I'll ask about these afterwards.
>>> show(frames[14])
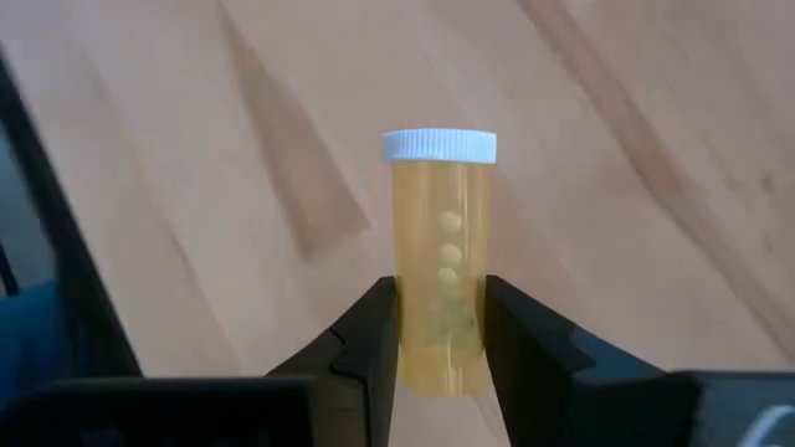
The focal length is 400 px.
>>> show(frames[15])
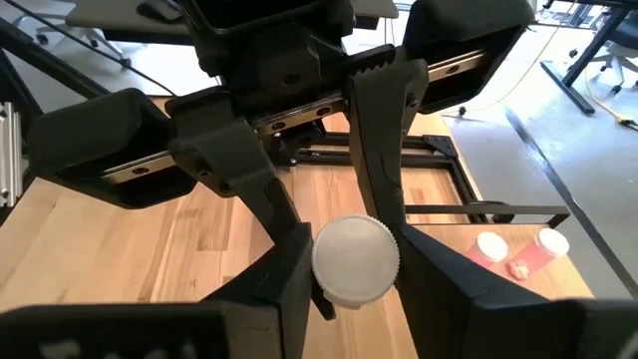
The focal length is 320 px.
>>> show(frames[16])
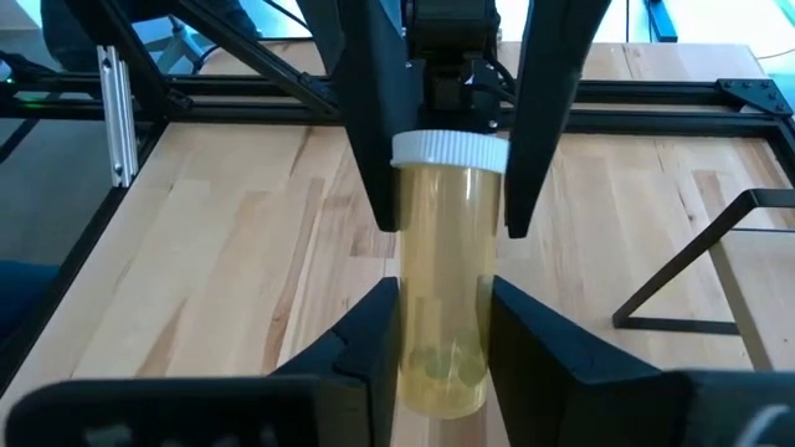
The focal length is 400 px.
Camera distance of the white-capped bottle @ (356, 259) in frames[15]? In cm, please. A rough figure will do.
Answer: 9
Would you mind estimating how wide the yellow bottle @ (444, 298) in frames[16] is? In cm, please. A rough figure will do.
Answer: 2
